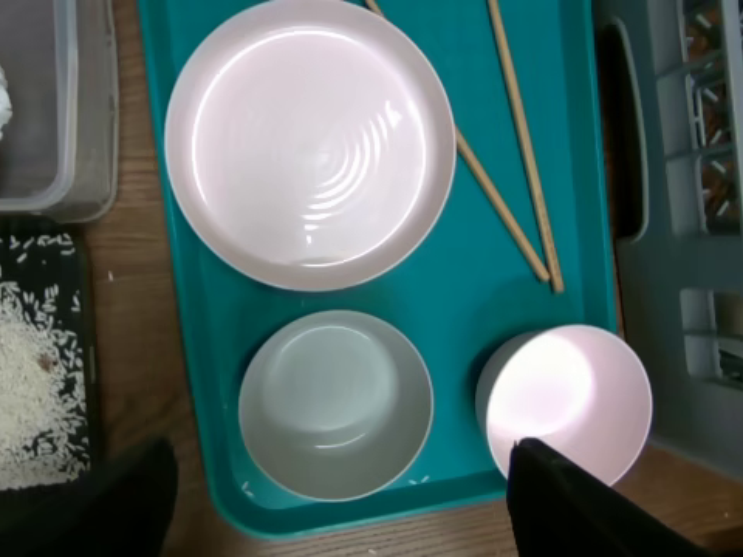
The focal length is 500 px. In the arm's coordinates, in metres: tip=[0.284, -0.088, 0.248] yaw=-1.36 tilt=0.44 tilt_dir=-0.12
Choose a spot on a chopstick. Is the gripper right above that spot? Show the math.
Chopstick: pixel (465, 149)
Spot straight below the gripper: (287, 312)
Gap right in the picture ~ 0.123 m
Gap up in the picture ~ 0.115 m
Picture right, in the arm's axes = (cos(yaw), sin(yaw)) = (cos(-1.36), sin(-1.36)) = (0.209, -0.978)
Picture up, in the arm's axes = (-sin(yaw), cos(yaw)) = (0.978, 0.209)
Move = gap right * picture right + gap up * picture up = 0.123 * (0.209, -0.978) + 0.115 * (0.978, 0.209) = (0.138, -0.096) m
Goal = tip + move = (0.284, -0.088) + (0.138, -0.096) = (0.422, -0.184) m
Distance to move = sqrt(0.138**2 + (-0.096)**2) = 0.168 m
Lined up (within 0.02 m)? 0.168 >= 0.02, so no
